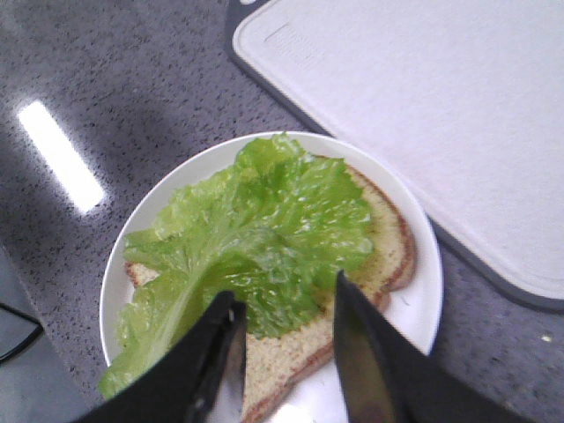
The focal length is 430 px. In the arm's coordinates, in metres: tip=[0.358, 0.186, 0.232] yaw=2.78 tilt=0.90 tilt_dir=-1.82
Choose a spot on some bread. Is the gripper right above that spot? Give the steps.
Bread: at (278, 361)
Where the gripper would land: (323, 383)
Offset right in the image ≈ -0.019 m
Offset up in the image ≈ 0.009 m
Image right, in the arm's axes = (cos(yaw), sin(yaw)) = (cos(2.78), sin(2.78)) = (-0.935, 0.354)
Image up, in the arm's axes = (-sin(yaw), cos(yaw)) = (-0.354, -0.935)
Move = offset right · image right + offset up · image up = -0.019 · (-0.935, 0.354) + 0.009 · (-0.354, -0.935) = (0.015, -0.015) m
Target = tip + move = (0.358, 0.186) + (0.015, -0.015) = (0.373, 0.171) m
Distance to move = √(0.015² + (-0.015)²) = 0.021 m
Lined up (within 0.02 m)? 0.021 ≥ 0.02, so no
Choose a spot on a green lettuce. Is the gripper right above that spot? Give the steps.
Green lettuce: at (267, 229)
Where the gripper would land: (323, 383)
Offset right in the image ≈ -0.020 m
Offset up in the image ≈ 0.066 m
Image right, in the arm's axes = (cos(yaw), sin(yaw)) = (cos(2.78), sin(2.78)) = (-0.935, 0.354)
Image up, in the arm's axes = (-sin(yaw), cos(yaw)) = (-0.354, -0.935)
Move = offset right · image right + offset up · image up = -0.020 · (-0.935, 0.354) + 0.066 · (-0.354, -0.935) = (-0.005, -0.069) m
Target = tip + move = (0.358, 0.186) + (-0.005, -0.069) = (0.353, 0.117) m
Distance to move = √((-0.005)² + (-0.069)²) = 0.069 m
Lined up (within 0.02 m)? 0.069 ≥ 0.02, so no
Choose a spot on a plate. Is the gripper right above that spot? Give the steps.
Plate: at (414, 312)
Where the gripper would land: (323, 383)
Offset right in the image ≈ 0.047 m
Offset up in the image ≈ 0.028 m
Image right, in the arm's axes = (cos(yaw), sin(yaw)) = (cos(2.78), sin(2.78)) = (-0.935, 0.354)
Image up, in the arm's axes = (-sin(yaw), cos(yaw)) = (-0.354, -0.935)
Move = offset right · image right + offset up · image up = 0.047 · (-0.935, 0.354) + 0.028 · (-0.354, -0.935) = (-0.054, -0.010) m
Target = tip + move = (0.358, 0.186) + (-0.054, -0.010) = (0.304, 0.176) m
Distance to move = √((-0.054)² + (-0.010)²) = 0.055 m
Lined up (within 0.02 m)? 0.055 ≥ 0.02, so no
